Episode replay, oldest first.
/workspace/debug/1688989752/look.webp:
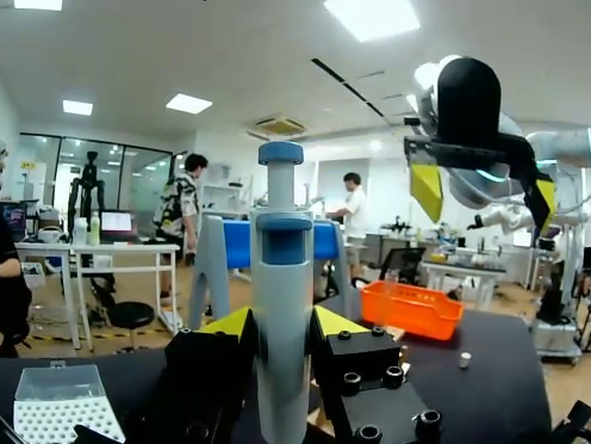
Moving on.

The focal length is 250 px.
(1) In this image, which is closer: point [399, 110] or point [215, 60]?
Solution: Point [215, 60].
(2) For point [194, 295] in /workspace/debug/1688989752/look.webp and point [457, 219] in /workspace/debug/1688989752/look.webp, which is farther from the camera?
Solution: Point [457, 219] in /workspace/debug/1688989752/look.webp.
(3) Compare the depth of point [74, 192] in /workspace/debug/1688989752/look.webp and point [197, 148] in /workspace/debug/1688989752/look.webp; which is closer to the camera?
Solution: Point [74, 192] in /workspace/debug/1688989752/look.webp.
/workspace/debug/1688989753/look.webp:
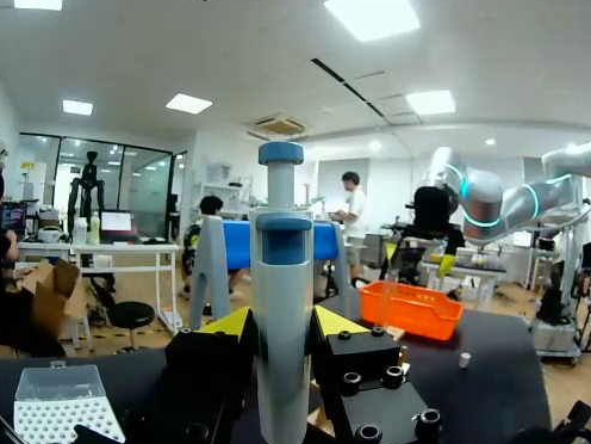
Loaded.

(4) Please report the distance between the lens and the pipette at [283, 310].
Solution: 0.08 m.
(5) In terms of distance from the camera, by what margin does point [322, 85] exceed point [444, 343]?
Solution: 2.28 m.
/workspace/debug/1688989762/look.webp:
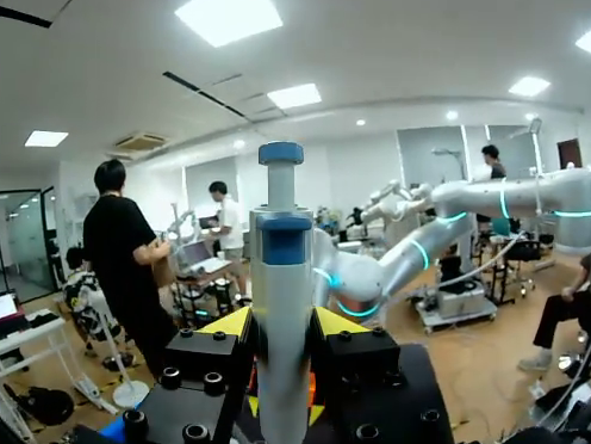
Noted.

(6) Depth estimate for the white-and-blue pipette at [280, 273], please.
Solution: 0.09 m.
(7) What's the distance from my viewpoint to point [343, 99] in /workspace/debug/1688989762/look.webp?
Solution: 3.37 m.
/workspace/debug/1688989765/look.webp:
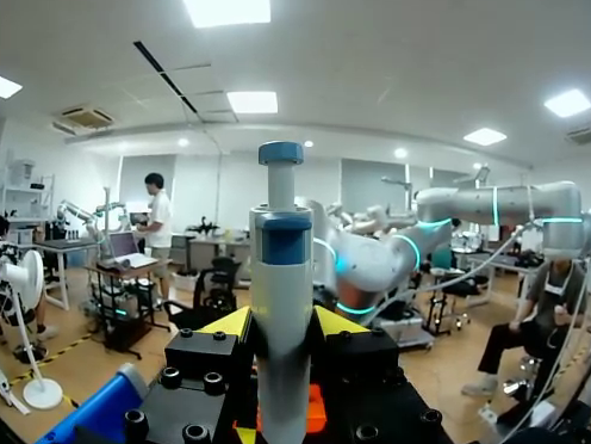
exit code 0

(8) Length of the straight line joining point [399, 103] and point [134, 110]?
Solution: 3.60 m.
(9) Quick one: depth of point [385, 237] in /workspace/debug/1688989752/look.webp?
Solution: 4.22 m.
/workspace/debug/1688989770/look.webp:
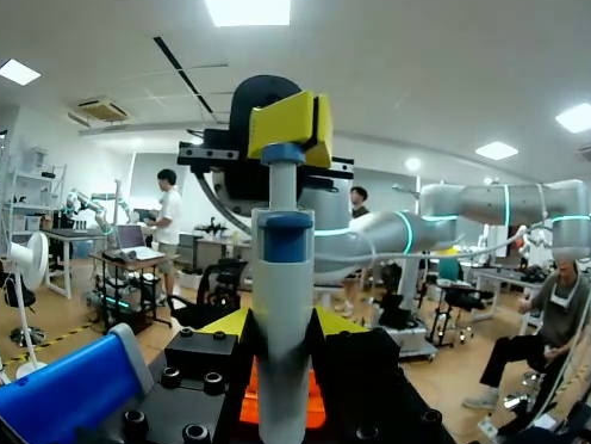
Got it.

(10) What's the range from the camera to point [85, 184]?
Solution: 3.82 m.
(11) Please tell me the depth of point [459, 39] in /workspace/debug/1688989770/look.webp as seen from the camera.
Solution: 1.26 m.
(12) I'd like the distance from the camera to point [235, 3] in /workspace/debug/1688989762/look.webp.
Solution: 1.12 m.
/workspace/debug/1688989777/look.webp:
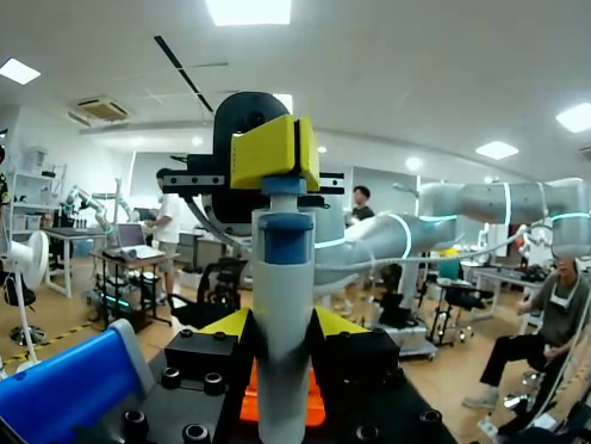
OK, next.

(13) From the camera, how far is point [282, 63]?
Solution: 2.07 m.
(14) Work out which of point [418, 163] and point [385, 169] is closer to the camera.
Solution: Point [418, 163].
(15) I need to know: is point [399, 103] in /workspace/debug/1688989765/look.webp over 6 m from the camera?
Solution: No.
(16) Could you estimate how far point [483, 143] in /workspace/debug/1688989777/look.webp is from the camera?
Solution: 3.08 m.
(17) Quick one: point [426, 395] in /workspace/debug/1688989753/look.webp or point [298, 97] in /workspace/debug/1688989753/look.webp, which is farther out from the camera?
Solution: Point [298, 97] in /workspace/debug/1688989753/look.webp.
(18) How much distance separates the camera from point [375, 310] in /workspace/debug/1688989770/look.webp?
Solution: 2.54 m.
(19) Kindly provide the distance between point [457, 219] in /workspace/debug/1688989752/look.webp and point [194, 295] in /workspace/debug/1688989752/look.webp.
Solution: 5.17 m.
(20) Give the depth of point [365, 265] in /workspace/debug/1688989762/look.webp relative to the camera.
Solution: 0.48 m.
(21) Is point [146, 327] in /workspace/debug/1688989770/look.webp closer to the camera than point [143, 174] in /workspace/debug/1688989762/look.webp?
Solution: Yes.
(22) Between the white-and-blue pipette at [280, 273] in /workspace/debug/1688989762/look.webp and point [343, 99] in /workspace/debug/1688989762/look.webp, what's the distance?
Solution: 3.81 m.
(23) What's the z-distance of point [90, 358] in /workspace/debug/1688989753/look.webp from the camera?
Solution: 0.29 m.
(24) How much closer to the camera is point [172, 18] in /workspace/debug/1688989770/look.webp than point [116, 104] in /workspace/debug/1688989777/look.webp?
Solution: 1.41 m.
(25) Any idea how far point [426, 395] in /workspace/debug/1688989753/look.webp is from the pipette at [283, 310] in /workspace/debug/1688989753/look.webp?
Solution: 0.42 m.
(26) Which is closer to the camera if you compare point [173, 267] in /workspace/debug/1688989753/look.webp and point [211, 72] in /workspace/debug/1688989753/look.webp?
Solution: Point [173, 267] in /workspace/debug/1688989753/look.webp.
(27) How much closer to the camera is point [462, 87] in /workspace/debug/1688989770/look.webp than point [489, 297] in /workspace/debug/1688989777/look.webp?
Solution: 1.62 m.
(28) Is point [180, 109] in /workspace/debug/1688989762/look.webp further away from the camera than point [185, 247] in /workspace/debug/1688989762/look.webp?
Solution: Yes.
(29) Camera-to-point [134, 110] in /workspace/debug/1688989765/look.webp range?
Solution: 2.79 m.
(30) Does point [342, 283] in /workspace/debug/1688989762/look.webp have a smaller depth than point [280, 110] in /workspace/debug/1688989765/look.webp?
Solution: Yes.
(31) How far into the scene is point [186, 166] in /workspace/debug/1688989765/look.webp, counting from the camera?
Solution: 5.13 m.
